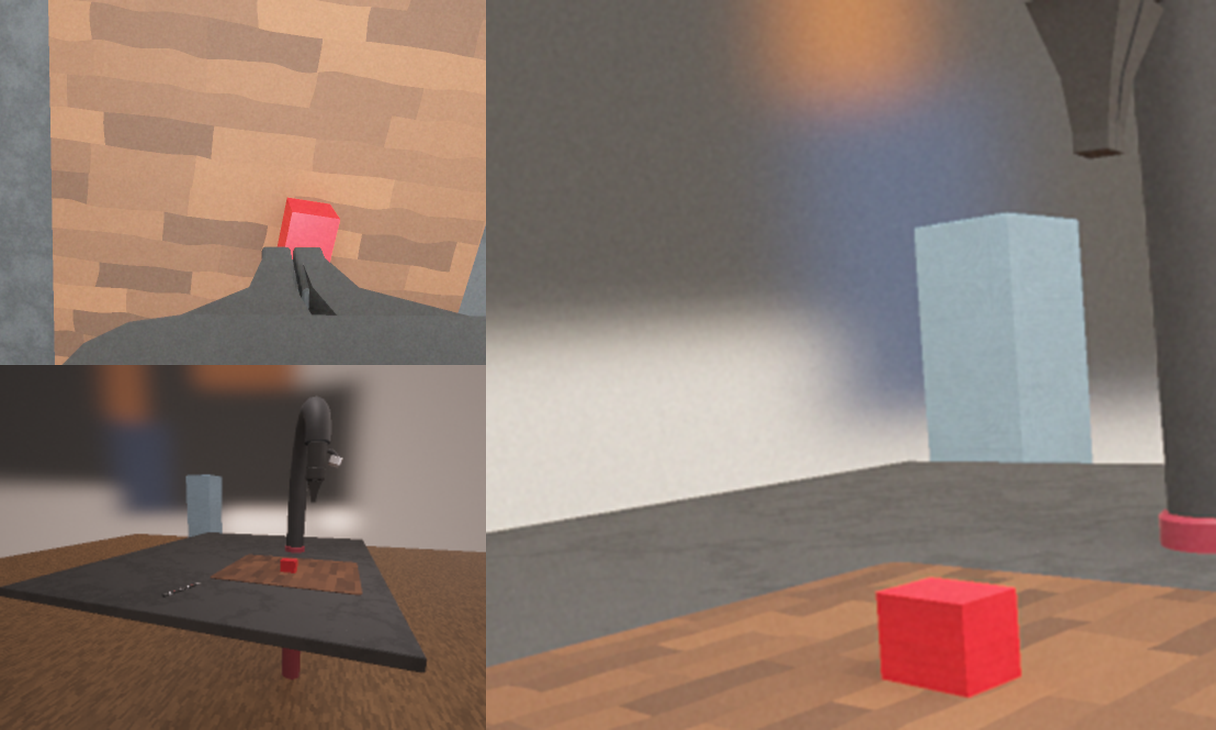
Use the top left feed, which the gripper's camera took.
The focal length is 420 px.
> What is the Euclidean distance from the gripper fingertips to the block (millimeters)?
194 millimetres
